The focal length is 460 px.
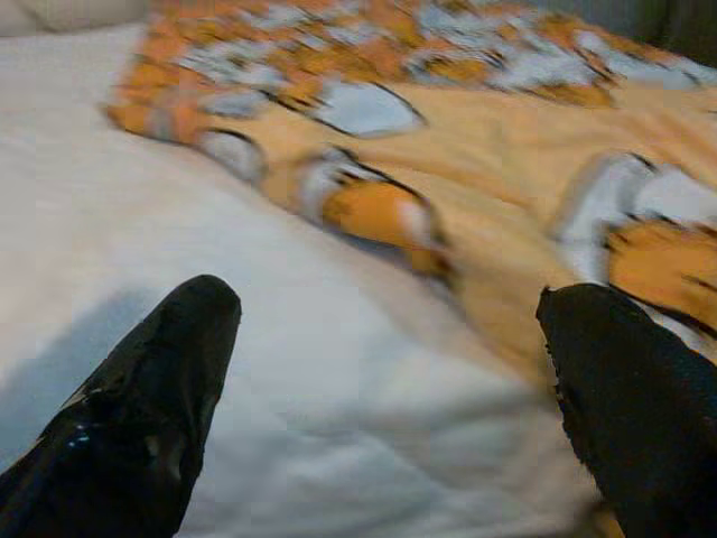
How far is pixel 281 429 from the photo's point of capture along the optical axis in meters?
0.226

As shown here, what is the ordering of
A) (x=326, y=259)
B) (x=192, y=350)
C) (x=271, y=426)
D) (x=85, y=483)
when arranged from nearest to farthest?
1. (x=85, y=483)
2. (x=192, y=350)
3. (x=271, y=426)
4. (x=326, y=259)

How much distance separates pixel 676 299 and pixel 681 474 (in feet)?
0.709

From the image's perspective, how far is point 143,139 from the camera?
1.373ft

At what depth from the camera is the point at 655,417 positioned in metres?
0.065

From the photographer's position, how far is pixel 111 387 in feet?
0.205

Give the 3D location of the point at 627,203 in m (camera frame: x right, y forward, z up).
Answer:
(0.181, 0.300, 0.039)

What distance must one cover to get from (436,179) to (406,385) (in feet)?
0.434

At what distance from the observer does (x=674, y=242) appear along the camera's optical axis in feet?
0.882

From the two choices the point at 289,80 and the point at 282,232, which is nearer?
the point at 282,232

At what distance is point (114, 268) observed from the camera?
277mm

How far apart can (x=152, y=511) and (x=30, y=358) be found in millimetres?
218

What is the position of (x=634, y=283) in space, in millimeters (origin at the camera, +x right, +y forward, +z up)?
(154, 249, -12)

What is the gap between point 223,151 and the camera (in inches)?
14.19

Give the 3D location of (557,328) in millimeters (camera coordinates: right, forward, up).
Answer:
(43, 96, -14)

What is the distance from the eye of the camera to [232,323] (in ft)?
0.327

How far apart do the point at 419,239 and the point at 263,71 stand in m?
0.365

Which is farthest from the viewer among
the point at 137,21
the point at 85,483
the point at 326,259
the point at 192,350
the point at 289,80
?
the point at 137,21

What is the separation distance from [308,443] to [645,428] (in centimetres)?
18.4

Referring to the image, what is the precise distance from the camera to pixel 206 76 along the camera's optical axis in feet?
1.644

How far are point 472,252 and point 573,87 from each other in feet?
1.198

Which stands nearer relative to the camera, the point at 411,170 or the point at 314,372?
the point at 314,372

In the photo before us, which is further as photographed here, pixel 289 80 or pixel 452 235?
pixel 289 80
